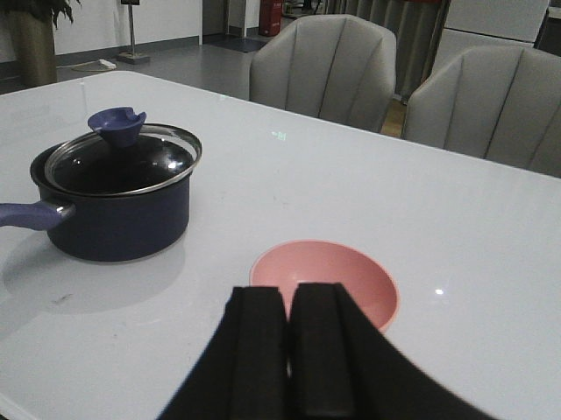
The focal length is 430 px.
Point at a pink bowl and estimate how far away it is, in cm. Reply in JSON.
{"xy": [337, 273], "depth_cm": 45.1}
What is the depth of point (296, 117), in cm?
97.2
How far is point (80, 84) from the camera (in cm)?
101.0
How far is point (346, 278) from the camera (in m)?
0.449
